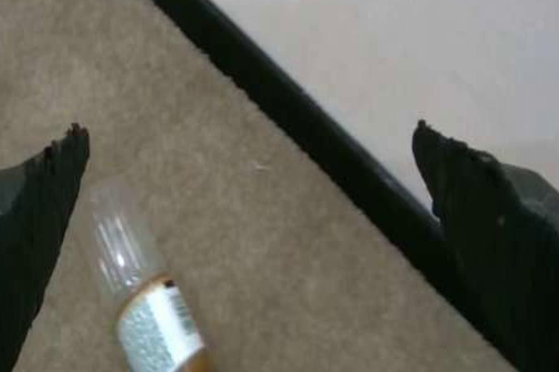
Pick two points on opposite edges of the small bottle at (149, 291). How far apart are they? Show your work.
Real span ~ 5.1 cm
Edge pixels: (110, 309), (174, 281)
Span in pixels = sqrt((174 - 110)**2 + (309 - 281)**2) = 70 px
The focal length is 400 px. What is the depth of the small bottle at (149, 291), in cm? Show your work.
Depth = focal length * real span / span in pixels = 400 * 5.1 / 70 = 29.1 cm
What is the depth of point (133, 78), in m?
0.42
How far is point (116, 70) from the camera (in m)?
0.42
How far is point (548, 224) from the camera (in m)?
0.08
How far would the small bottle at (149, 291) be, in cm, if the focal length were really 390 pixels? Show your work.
Depth = focal length * real span / span in pixels = 390 * 5.1 / 70 = 28.4 cm
